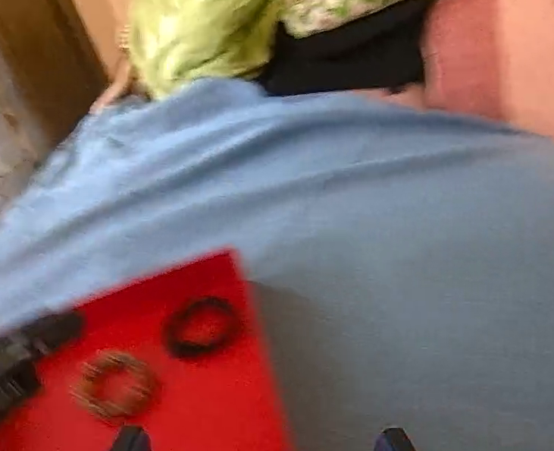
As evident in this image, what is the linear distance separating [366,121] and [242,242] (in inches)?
8.55

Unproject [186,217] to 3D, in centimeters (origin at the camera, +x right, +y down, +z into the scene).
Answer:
(-8.8, -0.9, 45.3)

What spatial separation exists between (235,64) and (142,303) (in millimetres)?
414

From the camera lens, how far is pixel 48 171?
686 millimetres

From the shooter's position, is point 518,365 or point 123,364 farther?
point 123,364

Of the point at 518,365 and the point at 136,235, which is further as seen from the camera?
the point at 136,235

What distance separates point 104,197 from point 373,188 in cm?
31.0

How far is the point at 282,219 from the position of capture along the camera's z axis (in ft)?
1.408

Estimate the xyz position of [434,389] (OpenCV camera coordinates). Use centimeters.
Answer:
(9.4, 9.3, 25.1)

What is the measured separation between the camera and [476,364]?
0.842ft

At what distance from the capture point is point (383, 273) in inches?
13.41

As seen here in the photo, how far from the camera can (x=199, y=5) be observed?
0.601 m

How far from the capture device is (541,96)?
455 mm

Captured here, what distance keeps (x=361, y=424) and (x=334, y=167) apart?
285 millimetres

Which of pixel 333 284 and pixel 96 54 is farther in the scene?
pixel 96 54

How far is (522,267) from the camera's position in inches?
12.18

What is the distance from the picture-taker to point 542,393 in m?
0.227

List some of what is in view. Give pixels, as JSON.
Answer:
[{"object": "braided brown bracelet", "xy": [114, 385]}, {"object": "black ring bracelet", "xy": [204, 329]}]
